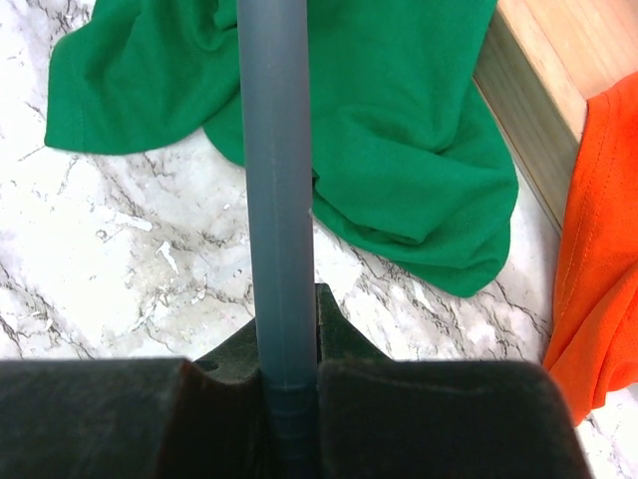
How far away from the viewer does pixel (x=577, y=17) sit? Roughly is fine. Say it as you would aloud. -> Two hundred sixty-four millimetres
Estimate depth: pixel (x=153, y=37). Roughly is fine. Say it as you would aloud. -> Two hundred thirteen millimetres
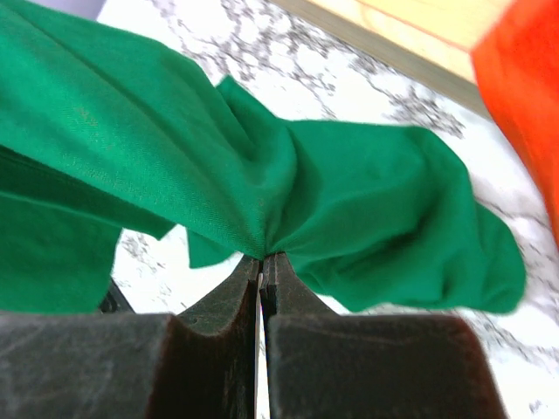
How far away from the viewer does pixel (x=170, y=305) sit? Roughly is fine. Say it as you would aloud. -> Four hundred eight millimetres
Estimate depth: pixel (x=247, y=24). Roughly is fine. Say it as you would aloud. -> Three hundred eighty-eight millimetres
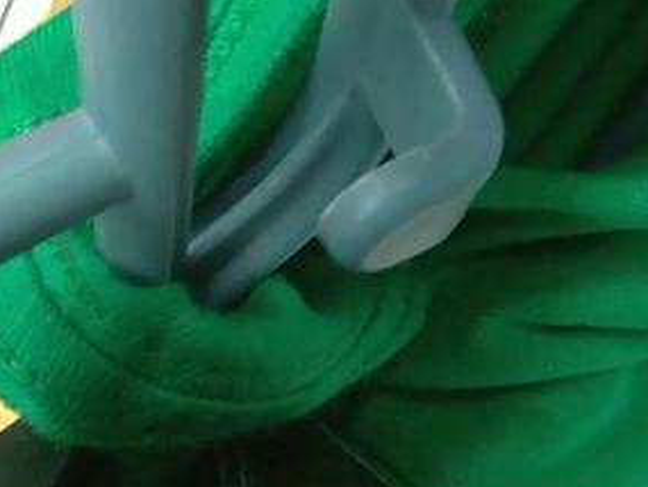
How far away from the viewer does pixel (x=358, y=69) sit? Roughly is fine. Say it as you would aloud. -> Eighty-six millimetres
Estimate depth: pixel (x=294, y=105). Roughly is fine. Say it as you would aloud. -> Ninety millimetres
